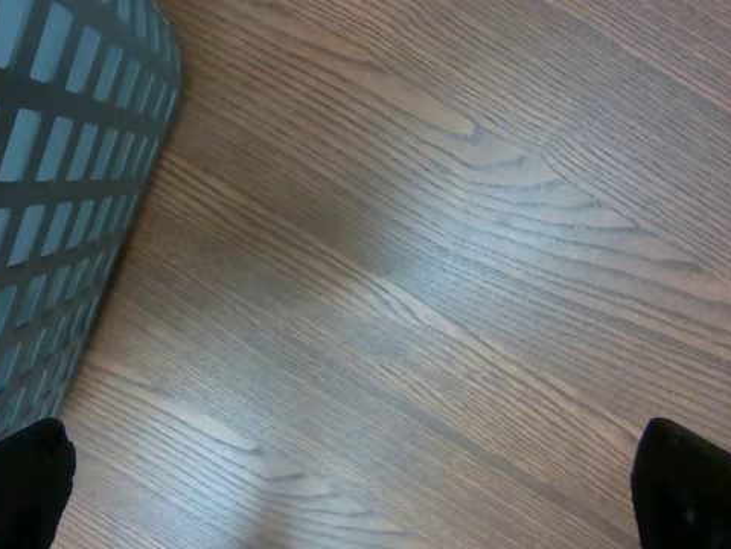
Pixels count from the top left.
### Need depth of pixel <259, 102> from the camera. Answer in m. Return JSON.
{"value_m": 0.338}

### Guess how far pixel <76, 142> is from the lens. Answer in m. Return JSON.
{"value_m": 0.202}

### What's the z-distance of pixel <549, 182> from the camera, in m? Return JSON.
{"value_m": 0.350}

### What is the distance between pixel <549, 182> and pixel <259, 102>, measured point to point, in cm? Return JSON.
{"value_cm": 20.7}

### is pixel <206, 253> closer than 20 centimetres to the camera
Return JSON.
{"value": false}

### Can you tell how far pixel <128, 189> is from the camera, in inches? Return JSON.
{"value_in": 11.5}

